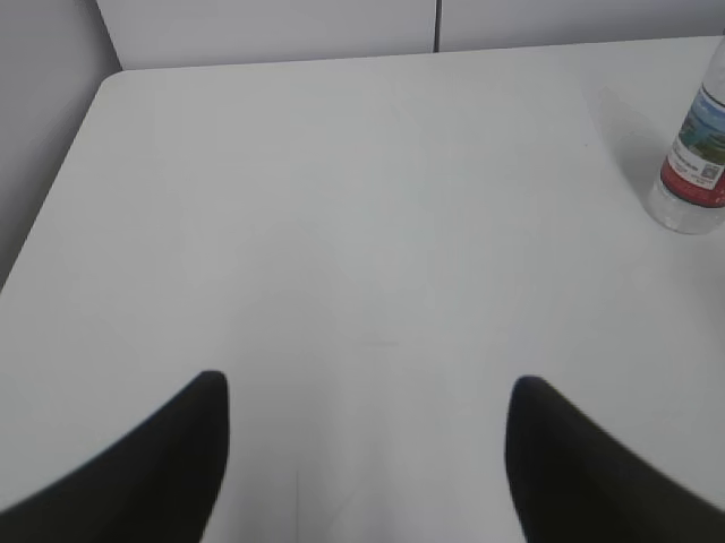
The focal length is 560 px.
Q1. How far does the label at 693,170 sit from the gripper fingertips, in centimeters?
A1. 39.1

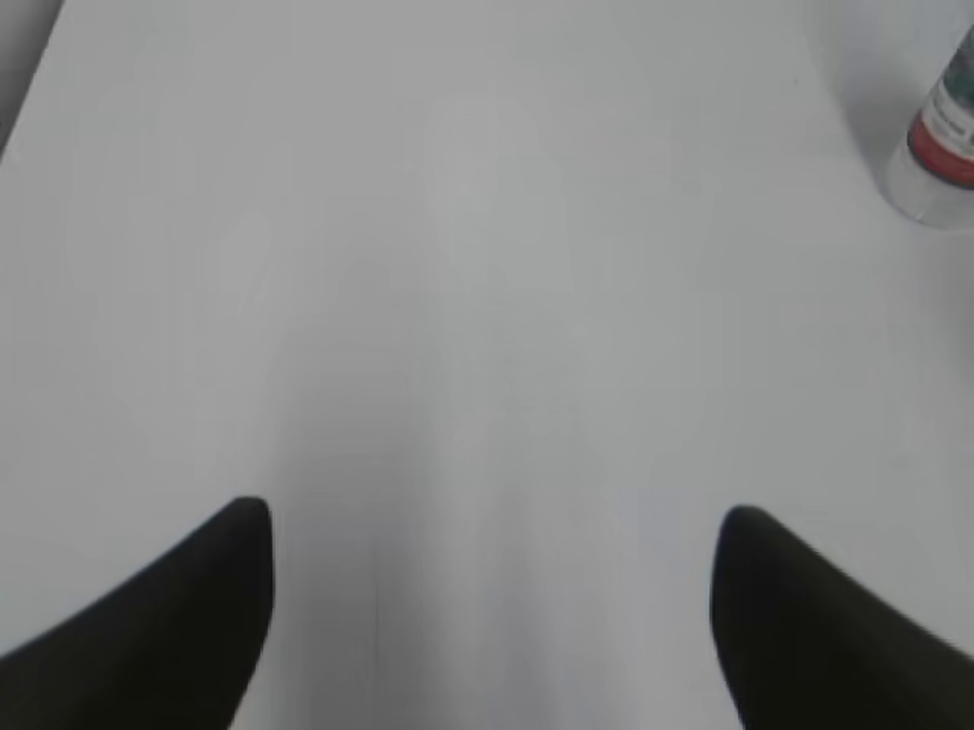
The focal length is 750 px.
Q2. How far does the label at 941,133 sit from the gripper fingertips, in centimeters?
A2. 27.9

